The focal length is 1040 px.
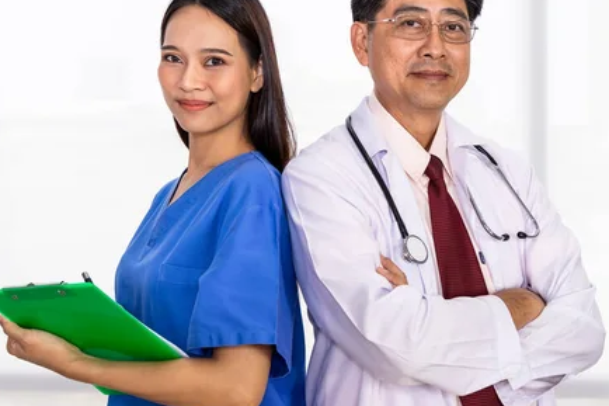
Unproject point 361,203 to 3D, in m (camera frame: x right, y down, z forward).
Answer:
(0.10, 0.00, 1.76)

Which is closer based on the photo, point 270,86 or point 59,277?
point 270,86

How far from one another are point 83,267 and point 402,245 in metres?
2.22

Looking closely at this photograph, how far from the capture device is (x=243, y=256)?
5.34 ft

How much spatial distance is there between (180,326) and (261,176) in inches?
10.9

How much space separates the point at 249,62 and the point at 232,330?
1.57ft

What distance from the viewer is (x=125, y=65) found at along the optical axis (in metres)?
3.73

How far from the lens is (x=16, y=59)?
3.76 meters

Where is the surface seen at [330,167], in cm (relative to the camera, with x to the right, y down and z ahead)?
(4, -6, 177)

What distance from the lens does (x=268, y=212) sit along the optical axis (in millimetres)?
1695

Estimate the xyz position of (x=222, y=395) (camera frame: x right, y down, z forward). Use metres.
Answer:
(-0.12, 0.29, 1.58)

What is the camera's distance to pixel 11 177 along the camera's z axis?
3.77 m

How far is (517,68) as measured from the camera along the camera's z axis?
362 centimetres

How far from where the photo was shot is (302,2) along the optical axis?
366 centimetres

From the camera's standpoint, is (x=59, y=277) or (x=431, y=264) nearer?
(x=431, y=264)

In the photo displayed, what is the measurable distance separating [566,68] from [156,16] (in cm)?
146

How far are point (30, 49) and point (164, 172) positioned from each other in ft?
2.15

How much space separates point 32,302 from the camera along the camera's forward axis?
1577mm

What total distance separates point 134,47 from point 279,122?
6.65ft

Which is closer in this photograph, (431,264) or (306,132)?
(431,264)

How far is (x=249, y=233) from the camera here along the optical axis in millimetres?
1651
